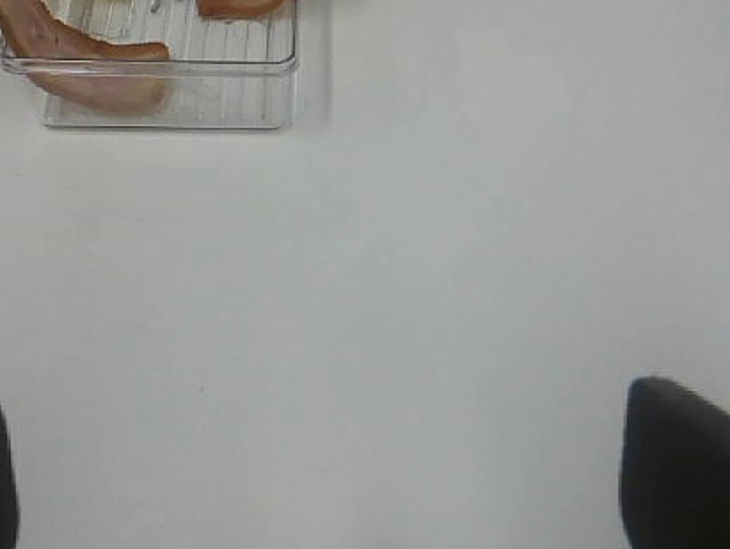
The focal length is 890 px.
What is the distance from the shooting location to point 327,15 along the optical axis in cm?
46.6

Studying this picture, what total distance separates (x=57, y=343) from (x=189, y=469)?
3.06 inches

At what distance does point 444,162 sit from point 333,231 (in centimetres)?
6.6

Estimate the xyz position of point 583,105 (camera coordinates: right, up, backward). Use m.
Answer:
(0.107, 0.083, -0.442)

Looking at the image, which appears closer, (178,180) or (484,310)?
(484,310)

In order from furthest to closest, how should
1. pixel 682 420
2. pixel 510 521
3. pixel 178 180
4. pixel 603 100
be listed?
pixel 603 100 > pixel 178 180 > pixel 510 521 > pixel 682 420

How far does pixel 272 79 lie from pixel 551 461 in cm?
19.7

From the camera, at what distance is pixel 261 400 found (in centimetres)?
35.2

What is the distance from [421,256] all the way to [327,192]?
54 millimetres

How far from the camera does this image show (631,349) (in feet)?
1.227

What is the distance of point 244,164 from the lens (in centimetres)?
41.2

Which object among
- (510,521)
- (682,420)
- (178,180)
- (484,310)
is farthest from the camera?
(178,180)

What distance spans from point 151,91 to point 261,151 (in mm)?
58

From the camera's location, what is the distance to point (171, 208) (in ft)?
1.301

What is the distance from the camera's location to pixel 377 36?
0.461 m

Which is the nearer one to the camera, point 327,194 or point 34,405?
point 34,405

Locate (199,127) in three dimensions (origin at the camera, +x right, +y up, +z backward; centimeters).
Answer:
(-7.9, 7.1, -41.8)

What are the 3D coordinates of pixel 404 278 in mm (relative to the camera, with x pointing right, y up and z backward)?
(17, -1, -385)

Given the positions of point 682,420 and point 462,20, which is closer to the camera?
point 682,420

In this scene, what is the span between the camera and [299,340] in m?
0.366

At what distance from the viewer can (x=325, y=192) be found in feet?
1.332

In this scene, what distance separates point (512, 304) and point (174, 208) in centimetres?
15.5

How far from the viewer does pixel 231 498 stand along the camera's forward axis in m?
0.332
